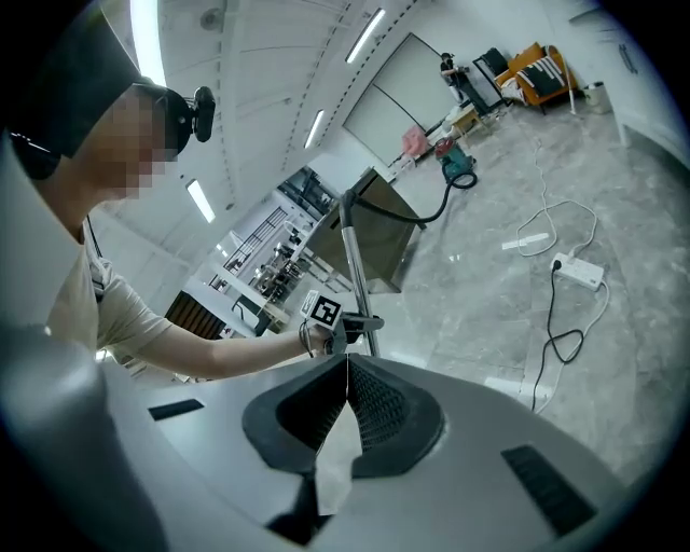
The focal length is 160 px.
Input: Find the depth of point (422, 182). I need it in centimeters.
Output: 248.4 centimeters
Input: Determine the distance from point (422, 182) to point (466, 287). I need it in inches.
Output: 99.7 inches
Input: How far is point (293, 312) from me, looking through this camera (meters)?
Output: 3.729 meters
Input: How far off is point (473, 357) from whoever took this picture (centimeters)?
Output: 50.3 centimeters
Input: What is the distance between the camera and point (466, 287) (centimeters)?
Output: 73.6 centimeters
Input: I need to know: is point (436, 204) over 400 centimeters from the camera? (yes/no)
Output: No
